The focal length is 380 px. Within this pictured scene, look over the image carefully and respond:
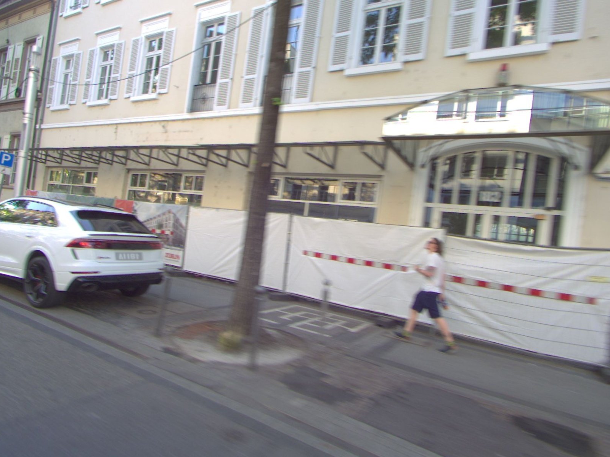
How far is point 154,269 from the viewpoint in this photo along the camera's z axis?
21.7 ft

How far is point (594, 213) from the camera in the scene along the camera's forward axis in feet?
22.8

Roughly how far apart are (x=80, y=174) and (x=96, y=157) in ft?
20.4

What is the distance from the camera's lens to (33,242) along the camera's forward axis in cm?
578

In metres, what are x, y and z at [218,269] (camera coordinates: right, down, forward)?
(-2.33, 1.06, 10.00)

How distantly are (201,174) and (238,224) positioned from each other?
9.93ft

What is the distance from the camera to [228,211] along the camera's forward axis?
32.7 ft

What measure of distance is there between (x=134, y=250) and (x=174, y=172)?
6.71m

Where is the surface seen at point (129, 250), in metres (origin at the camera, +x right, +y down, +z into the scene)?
(-2.95, 0.36, 6.19)

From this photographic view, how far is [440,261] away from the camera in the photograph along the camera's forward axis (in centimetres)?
629

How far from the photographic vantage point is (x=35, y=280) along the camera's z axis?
18.9 feet

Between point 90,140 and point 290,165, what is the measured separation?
9521 millimetres

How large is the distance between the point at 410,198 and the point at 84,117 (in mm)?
13637

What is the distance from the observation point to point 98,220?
239 inches

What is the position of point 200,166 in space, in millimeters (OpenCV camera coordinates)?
(-3252, -1860, 11627)

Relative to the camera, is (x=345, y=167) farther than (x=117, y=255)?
Yes

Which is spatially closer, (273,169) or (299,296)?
(273,169)

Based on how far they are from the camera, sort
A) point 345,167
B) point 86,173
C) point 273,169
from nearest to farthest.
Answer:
point 273,169, point 345,167, point 86,173

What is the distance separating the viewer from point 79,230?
18.9ft

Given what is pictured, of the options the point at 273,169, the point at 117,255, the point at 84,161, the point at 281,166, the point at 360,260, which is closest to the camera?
the point at 273,169

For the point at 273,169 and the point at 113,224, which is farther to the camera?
the point at 113,224

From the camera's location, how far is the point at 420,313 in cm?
666

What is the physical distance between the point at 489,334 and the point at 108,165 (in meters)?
13.5
